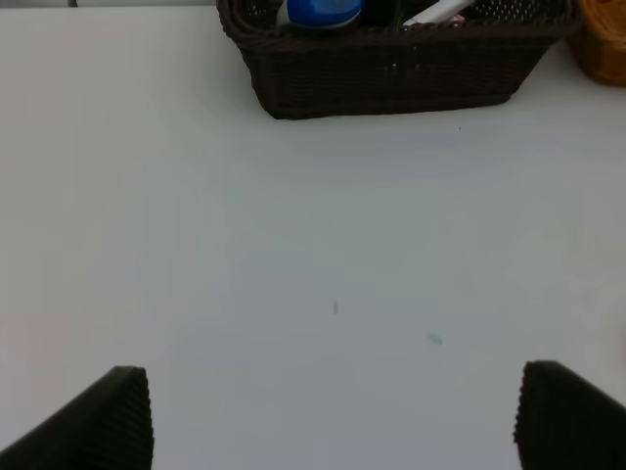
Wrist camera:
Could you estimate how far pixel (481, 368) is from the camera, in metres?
0.411 metres.

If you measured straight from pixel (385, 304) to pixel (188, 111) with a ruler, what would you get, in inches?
10.0 inches.

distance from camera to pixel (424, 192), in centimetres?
49.8 centimetres.

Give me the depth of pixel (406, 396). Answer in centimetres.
39.6 centimetres.

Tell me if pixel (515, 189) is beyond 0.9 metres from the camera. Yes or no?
No.

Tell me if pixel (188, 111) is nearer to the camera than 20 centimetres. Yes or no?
No.

